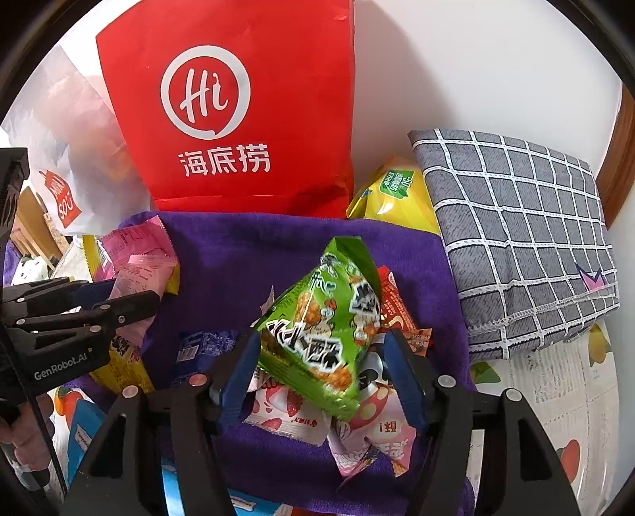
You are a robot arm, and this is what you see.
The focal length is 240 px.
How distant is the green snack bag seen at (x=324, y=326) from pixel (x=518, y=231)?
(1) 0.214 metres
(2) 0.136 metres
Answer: 1
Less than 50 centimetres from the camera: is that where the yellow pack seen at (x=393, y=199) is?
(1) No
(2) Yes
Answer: 2
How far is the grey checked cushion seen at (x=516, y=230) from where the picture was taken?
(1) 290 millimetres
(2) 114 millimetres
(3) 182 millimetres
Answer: 3
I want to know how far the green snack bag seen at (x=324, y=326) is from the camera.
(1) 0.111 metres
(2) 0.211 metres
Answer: 1
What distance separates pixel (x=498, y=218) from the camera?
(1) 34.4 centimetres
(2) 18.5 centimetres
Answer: 2
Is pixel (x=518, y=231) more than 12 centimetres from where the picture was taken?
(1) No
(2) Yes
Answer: 2
